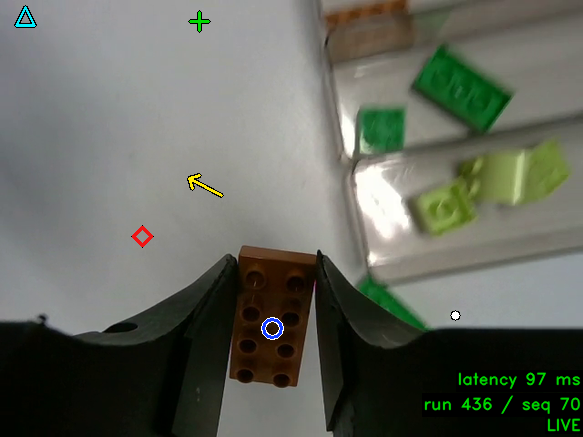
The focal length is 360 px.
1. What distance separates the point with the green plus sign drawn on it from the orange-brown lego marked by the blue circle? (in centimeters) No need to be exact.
about 24 centimeters
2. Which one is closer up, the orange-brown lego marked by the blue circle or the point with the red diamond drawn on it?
the orange-brown lego marked by the blue circle
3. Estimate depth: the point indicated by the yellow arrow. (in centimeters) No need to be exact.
about 28 centimeters
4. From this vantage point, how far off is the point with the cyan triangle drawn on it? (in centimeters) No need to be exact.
about 28 centimeters
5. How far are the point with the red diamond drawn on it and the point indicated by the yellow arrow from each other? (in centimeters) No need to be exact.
about 6 centimeters
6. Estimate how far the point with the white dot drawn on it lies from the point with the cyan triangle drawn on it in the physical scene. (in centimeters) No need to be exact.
about 41 centimeters
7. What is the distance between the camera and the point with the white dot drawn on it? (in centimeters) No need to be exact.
about 27 centimeters
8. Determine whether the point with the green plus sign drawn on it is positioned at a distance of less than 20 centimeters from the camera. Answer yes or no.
no
